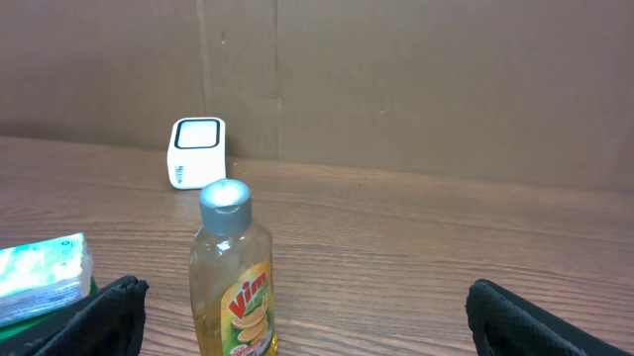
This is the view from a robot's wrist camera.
### Which vertical line of a 3x3 composition grid lies farther from the white barcode scanner at (196, 141): left or right?
right

### If this photo were converted to a disparity image with closer points shown lighter, which would be lighter, the bottle at (230, 262) or the white barcode scanner at (196, 141)?
the bottle

### If you read the image row by row starting at the top edge, which of the white barcode scanner at (196, 141) or the bottle at (230, 262) comes up first?
the white barcode scanner

